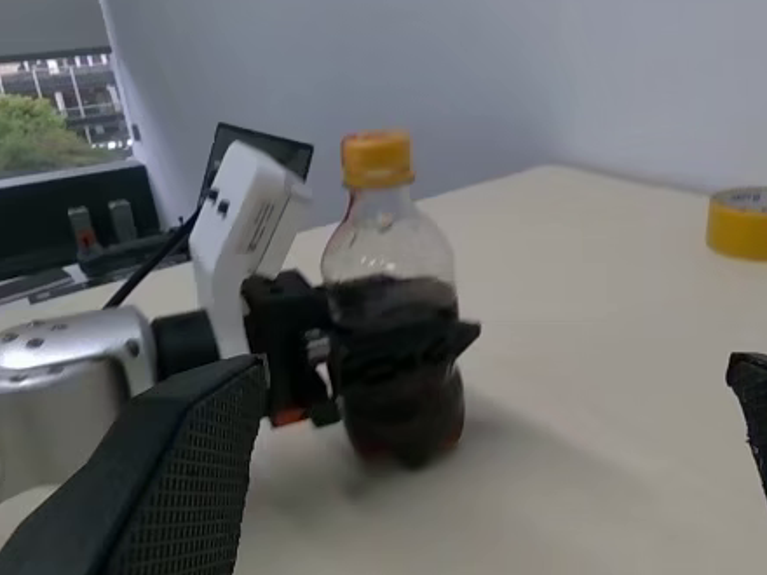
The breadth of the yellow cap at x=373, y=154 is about 31 millimeters.
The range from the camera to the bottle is 310 millimeters.
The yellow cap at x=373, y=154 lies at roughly 310 millimeters from the camera.
